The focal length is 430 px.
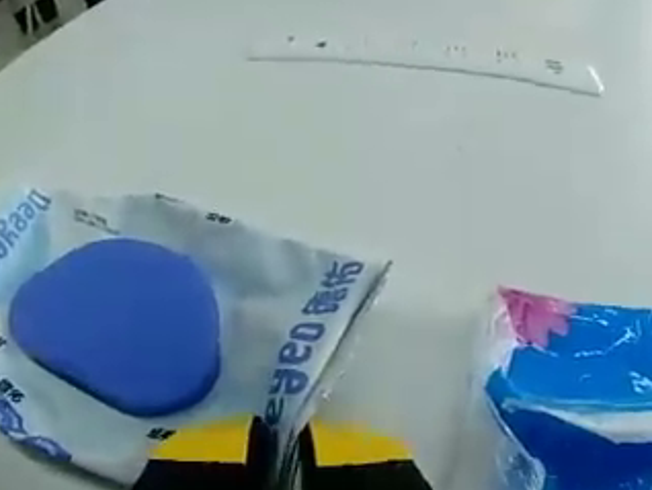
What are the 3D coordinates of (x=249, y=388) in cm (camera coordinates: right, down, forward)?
(-2.5, 4.9, 13.9)

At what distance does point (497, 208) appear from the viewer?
0.663ft

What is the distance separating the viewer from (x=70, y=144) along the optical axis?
285 millimetres

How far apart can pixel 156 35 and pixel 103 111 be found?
17.0 centimetres

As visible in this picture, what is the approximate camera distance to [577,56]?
0.311m

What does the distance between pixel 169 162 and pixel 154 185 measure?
21 mm

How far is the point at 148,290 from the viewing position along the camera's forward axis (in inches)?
6.57

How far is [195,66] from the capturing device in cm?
34.5

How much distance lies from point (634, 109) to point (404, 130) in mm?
191

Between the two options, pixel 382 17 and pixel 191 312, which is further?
pixel 382 17

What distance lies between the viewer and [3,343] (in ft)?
0.515

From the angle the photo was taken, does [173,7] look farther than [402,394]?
Yes

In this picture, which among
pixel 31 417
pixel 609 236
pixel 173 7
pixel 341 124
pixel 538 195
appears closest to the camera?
pixel 31 417

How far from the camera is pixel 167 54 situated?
37.7cm

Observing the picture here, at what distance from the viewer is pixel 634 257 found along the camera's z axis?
0.173 m

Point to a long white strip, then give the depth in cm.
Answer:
[429, 58], 31.4 cm

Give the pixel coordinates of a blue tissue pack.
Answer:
(632, 435)

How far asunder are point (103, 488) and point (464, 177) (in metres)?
0.218

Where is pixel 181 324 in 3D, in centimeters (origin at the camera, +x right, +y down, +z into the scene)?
(-5.4, 3.1, 15.6)
